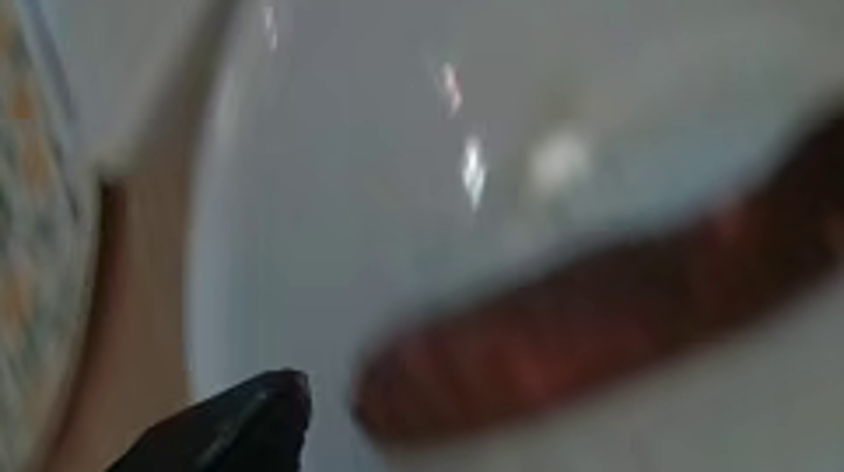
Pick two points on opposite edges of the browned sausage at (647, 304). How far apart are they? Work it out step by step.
True size ≈ 1.8 cm
Edges: (616, 242), (674, 357)
Size in the image = √((674 - 616)² + (357 - 242)²) = 129 px
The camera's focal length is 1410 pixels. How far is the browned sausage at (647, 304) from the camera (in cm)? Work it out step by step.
Depth = focal length × true size / size in the image = 1410 × 1.8 / 129 = 19.7 cm
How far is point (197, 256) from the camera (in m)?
0.239
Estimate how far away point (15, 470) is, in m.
0.383
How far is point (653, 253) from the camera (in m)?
0.194
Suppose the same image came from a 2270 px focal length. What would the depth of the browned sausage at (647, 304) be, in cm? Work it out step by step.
Depth = focal length × true size / size in the image = 2270 × 1.8 / 129 = 31.7 cm
